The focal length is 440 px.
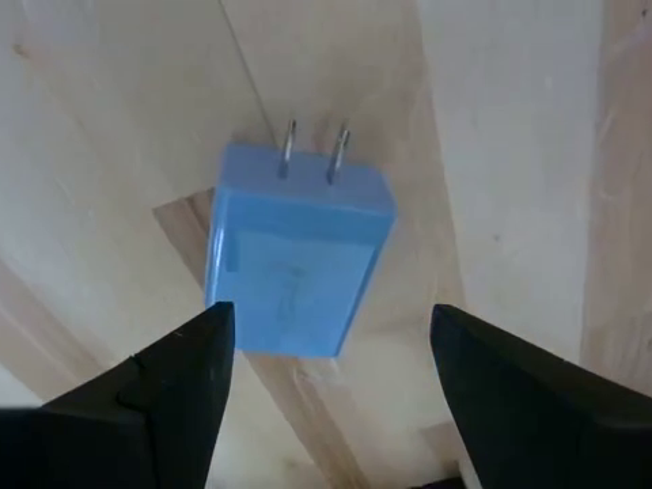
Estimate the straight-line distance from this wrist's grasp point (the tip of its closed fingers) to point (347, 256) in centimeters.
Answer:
1.7

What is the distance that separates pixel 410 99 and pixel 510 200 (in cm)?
4.8

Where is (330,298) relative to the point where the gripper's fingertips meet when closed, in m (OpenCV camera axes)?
(-0.001, -0.005, 0.012)

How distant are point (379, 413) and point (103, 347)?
0.402 ft

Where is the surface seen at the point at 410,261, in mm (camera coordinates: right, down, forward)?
(28, 6, 153)

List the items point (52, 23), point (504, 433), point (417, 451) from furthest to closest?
1. point (417, 451)
2. point (52, 23)
3. point (504, 433)

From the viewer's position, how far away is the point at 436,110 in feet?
0.403

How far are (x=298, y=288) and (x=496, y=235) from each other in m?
0.073

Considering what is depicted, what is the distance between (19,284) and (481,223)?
15.4cm

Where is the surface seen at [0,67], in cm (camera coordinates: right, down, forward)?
(-8.0, -4.4, 10.3)

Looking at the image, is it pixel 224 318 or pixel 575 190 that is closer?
pixel 224 318

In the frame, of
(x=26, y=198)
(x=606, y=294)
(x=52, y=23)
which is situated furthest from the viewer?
(x=606, y=294)

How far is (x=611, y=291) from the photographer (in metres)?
0.172

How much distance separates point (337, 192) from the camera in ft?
0.365

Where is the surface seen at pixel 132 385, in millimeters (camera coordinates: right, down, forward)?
(-28, 21, 63)

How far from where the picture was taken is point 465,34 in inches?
4.43

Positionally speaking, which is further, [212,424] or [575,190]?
[575,190]

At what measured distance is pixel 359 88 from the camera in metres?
0.117

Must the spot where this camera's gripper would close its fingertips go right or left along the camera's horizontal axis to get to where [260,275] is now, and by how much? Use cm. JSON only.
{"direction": "left", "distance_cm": 1.9}

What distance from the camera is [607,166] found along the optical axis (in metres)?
0.140

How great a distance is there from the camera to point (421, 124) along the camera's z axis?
125 millimetres

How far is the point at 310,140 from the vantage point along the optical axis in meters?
0.124

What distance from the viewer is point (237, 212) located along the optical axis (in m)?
0.104

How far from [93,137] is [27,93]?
0.059 feet

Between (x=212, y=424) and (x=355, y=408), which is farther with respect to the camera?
(x=355, y=408)

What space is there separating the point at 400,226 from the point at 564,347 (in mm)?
99

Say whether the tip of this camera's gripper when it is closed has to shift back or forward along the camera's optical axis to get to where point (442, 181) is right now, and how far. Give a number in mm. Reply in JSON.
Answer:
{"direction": "forward", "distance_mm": 27}
